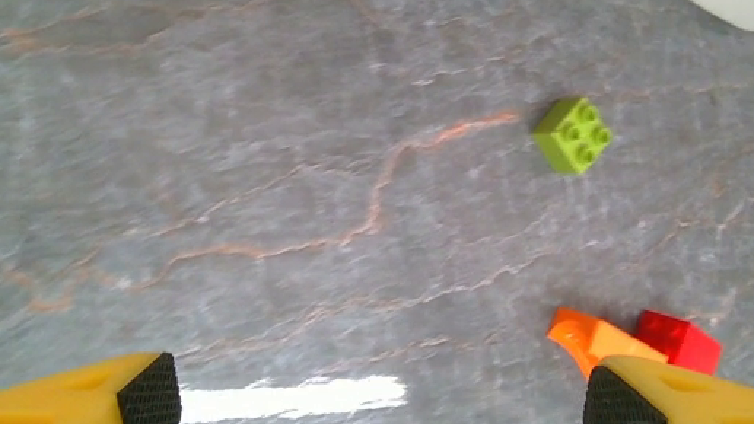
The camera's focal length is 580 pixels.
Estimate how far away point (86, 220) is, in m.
0.226
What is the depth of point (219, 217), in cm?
24.9
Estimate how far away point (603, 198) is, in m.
0.351
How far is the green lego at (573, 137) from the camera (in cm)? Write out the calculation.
Physical span ~ 4.0 cm
Opposite edges: (551, 105), (592, 163)
Apparent span = sqrt((592 - 551)**2 + (163 - 105)**2) = 71 px
Depth = focal length * physical span / apparent span = 580 * 4.0 / 71 = 32.7 cm
